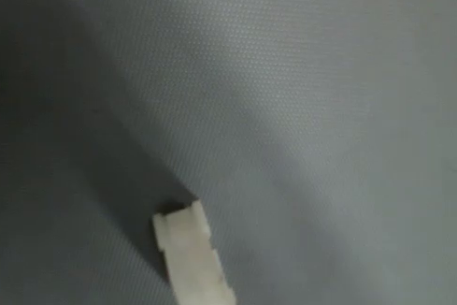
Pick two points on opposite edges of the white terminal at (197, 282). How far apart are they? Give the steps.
Real span ≈ 1.1 cm
Opposite edges: (173, 291), (222, 274)
Span in pixels = √((222 − 173)² + (291 − 274)²) = 52 px
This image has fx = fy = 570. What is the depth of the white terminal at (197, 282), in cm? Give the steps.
Distance = focal length × real span ÷ span in pixels = 570 × 1.1 ÷ 52 = 12.1 cm
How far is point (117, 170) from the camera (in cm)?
12.6
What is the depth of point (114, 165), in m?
0.12
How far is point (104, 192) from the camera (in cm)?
12.7
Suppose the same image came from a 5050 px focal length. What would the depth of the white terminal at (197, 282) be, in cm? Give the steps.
Distance = focal length × real span ÷ span in pixels = 5050 × 1.1 ÷ 52 = 106.8 cm
